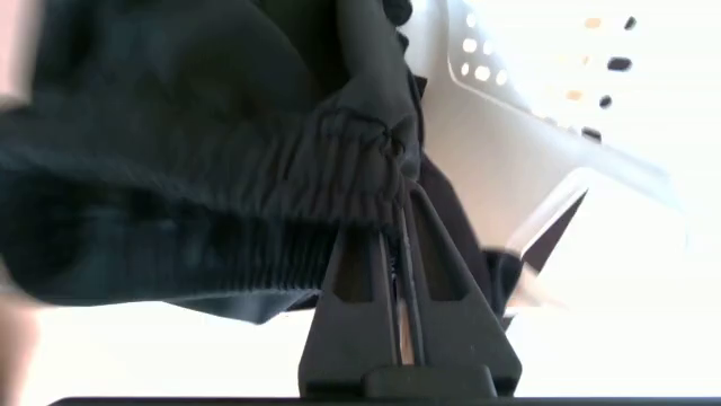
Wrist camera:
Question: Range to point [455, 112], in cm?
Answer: 47.6 centimeters

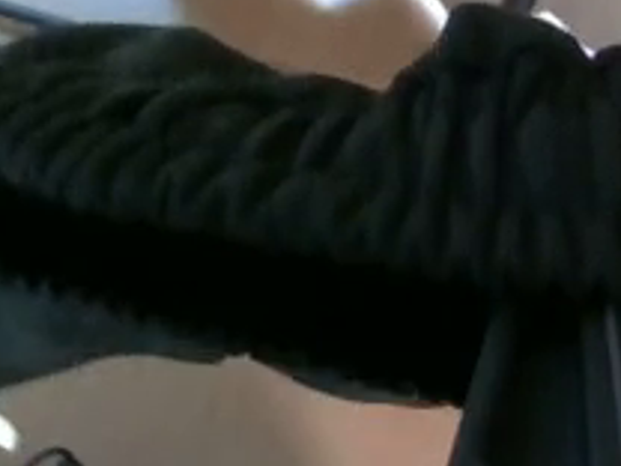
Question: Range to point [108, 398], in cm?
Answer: 127.1 centimeters

